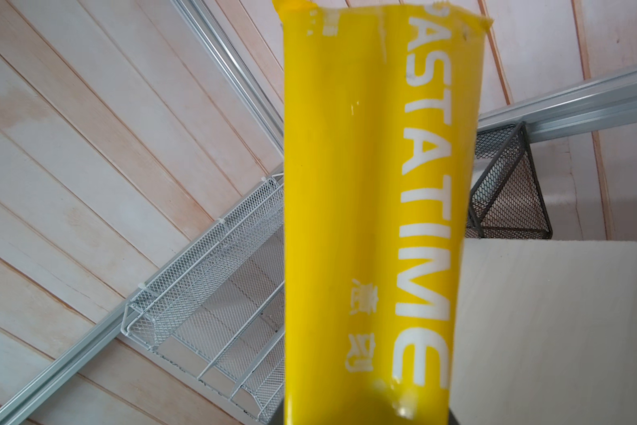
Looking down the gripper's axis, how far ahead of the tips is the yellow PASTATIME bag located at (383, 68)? ~9 mm.
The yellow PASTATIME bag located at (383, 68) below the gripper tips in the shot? No.
